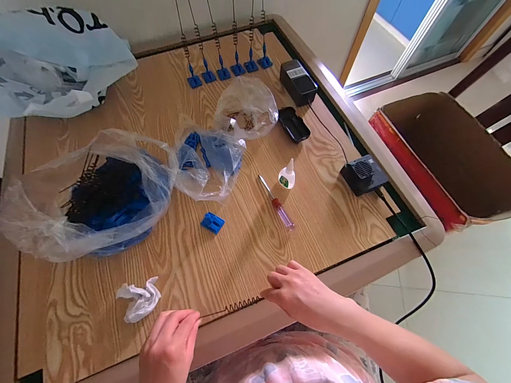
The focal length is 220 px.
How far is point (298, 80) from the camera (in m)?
0.600
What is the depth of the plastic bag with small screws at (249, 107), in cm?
56.7
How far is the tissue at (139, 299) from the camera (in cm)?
40.2
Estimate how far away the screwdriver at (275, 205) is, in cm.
49.3
